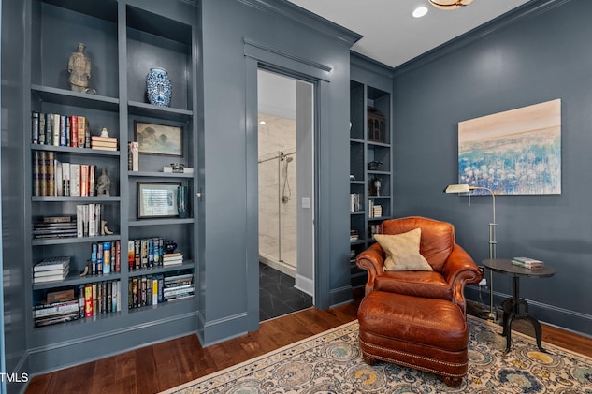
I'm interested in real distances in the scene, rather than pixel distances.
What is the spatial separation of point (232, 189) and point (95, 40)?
5.65 ft

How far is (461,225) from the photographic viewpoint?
321 centimetres

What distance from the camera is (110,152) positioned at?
2.15 m

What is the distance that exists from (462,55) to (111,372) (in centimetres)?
455

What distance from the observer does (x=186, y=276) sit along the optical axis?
2520 millimetres

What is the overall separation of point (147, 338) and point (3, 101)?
6.21 ft

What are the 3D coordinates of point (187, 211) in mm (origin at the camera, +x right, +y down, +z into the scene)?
(-1049, 145, 2615)

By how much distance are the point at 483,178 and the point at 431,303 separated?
1.81 m

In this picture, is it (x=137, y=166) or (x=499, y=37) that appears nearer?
(x=137, y=166)

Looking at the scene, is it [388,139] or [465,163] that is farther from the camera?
[388,139]

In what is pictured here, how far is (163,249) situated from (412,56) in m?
3.80

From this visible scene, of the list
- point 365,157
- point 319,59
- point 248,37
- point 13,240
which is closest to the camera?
point 13,240

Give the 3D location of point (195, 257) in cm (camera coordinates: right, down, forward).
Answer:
(-91, 55, 245)

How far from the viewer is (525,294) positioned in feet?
8.93

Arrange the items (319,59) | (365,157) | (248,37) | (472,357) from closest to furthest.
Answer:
(472,357), (248,37), (319,59), (365,157)

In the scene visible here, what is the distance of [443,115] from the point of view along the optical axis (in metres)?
3.39

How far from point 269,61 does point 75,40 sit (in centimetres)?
161

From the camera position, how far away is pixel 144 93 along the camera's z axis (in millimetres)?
2501

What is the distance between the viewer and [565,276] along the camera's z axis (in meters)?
2.45

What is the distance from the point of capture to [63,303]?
2.05 meters

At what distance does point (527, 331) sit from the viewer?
2387mm

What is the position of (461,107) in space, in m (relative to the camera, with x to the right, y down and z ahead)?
(1.97, -1.07, 3.22)

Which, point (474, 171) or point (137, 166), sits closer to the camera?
point (137, 166)
